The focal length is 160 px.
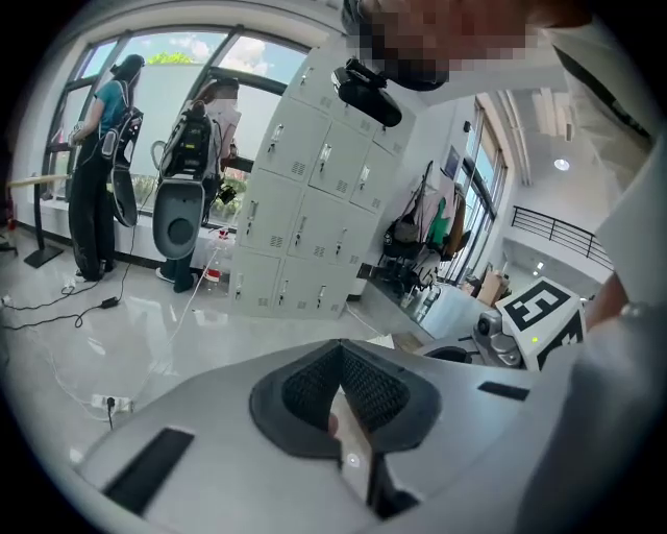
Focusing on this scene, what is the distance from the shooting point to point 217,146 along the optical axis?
70.4 centimetres

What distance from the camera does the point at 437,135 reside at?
151.3cm

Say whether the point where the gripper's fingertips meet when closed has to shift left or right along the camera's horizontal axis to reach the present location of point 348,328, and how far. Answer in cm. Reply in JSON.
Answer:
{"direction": "right", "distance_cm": 11.3}

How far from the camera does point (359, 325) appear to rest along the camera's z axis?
4.733 feet

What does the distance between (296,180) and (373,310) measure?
141.9 cm

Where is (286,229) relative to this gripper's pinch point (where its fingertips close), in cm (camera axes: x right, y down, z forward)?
(-31.2, -27.1, 82.5)

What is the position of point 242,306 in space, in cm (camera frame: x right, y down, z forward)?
(-66.5, 29.4, 101.0)

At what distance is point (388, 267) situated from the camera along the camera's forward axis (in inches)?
77.91

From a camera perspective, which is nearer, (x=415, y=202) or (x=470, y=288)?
(x=415, y=202)

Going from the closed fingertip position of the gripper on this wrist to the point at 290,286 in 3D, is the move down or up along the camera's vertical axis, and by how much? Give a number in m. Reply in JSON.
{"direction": "down", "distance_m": 0.099}

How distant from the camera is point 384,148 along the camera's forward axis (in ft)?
3.076

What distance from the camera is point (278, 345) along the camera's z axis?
3.045 ft

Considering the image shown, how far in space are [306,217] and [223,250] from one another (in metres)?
0.689

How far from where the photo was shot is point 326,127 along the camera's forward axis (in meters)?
0.761

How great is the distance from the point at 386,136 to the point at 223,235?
137.2 centimetres

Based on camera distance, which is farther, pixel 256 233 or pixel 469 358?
pixel 256 233

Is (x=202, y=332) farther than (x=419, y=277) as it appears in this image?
No

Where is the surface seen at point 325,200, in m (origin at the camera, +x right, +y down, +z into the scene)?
(-0.061, -0.409, 0.953)

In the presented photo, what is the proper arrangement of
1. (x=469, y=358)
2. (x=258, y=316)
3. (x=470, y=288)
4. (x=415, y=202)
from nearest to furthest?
(x=469, y=358), (x=258, y=316), (x=415, y=202), (x=470, y=288)

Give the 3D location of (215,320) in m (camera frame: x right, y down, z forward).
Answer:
(-0.818, 0.379, 0.886)

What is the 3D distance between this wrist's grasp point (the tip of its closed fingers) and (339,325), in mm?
1340

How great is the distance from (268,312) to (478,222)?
521.0cm

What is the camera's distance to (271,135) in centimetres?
67.7

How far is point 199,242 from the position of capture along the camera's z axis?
107.0 centimetres

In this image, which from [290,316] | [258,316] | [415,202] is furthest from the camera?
[415,202]

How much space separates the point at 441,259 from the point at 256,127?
2.635 metres

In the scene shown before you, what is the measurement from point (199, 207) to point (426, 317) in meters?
2.015
